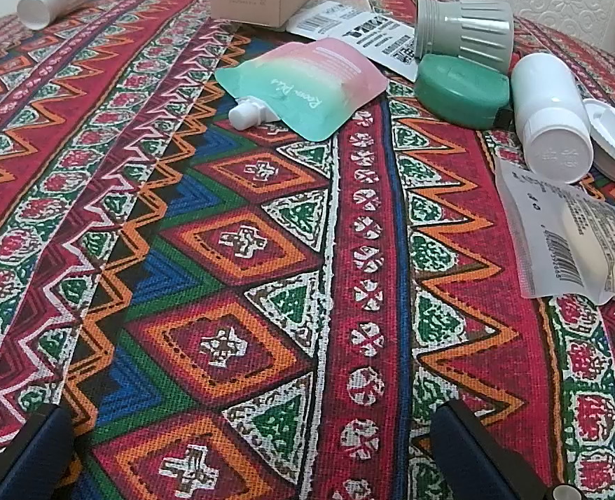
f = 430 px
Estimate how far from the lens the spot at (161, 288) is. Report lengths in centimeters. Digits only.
13.2
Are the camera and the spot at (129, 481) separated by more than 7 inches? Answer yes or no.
No.
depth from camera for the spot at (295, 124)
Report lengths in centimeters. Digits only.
19.8
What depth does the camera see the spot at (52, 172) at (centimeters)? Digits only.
17.0
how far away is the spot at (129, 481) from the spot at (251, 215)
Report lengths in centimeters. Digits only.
10.0
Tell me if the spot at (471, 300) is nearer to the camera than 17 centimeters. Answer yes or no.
Yes.
